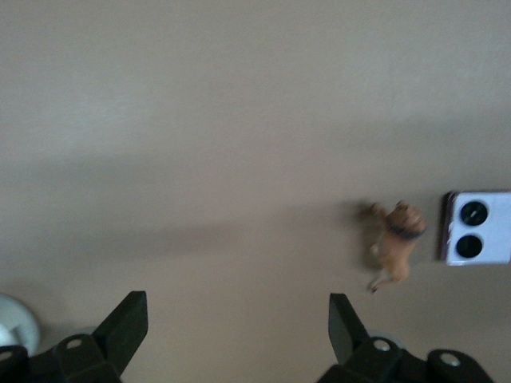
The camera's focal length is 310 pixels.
[request] How far should you strafe to line up with the lion at (x=395, y=249)? Use centimetres. Round it.
[reply] right 15 centimeters
[request] How far does the lion at (x=395, y=249) lie from the point of view of this shot? Use centimetres. Round it.
[reply] ~32 centimeters
